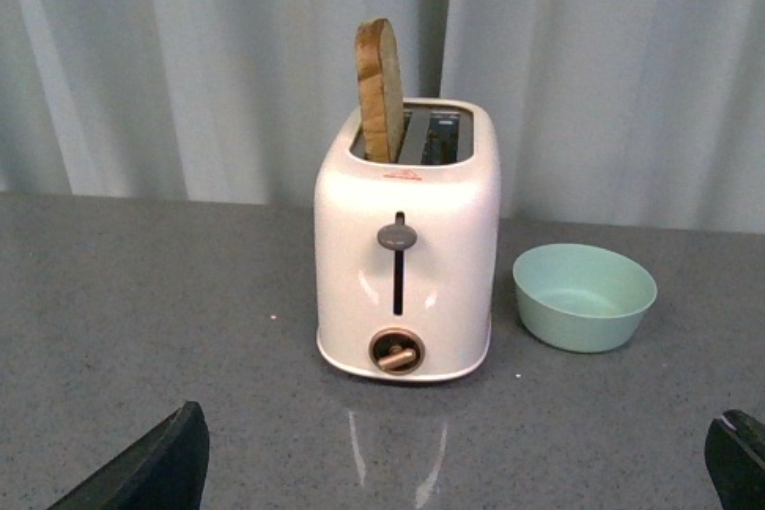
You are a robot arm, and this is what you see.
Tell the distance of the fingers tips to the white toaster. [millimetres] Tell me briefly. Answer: I estimate 281 mm.
